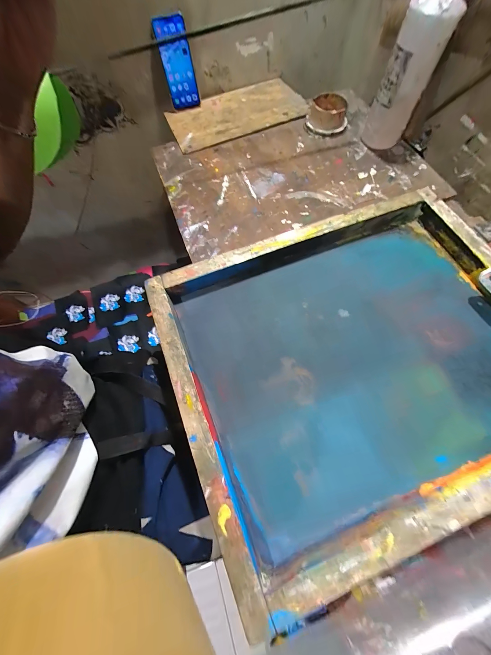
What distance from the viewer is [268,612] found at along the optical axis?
0.250 metres

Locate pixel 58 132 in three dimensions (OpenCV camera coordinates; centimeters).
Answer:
(-32.5, -33.8, 42.4)

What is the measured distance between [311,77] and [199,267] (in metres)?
0.814

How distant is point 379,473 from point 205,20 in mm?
989

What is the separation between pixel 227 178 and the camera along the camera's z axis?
54.5cm

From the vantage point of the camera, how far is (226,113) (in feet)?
2.125

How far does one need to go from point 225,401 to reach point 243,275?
21.7 cm

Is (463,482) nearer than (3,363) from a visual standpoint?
No

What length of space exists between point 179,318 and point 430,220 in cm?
49.6

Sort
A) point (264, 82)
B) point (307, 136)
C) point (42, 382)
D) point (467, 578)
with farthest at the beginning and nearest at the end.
point (264, 82) > point (307, 136) > point (467, 578) > point (42, 382)

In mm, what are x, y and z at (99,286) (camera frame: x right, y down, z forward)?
(-691, -196, 1161)

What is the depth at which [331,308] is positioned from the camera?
0.415 m

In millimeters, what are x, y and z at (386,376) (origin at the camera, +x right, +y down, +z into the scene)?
(215, 74, 372)

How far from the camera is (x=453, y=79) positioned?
498 millimetres

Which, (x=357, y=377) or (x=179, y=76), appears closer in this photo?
(x=357, y=377)

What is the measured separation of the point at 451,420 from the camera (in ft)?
1.139

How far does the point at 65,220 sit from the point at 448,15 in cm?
107.9

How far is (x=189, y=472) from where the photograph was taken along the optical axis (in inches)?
16.89

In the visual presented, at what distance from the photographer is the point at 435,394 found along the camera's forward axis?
361 mm

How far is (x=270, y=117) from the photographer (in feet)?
2.107

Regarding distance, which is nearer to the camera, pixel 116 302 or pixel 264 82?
pixel 264 82

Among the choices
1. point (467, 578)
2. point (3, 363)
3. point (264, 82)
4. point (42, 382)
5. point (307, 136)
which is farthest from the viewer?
point (264, 82)

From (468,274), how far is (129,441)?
0.629m
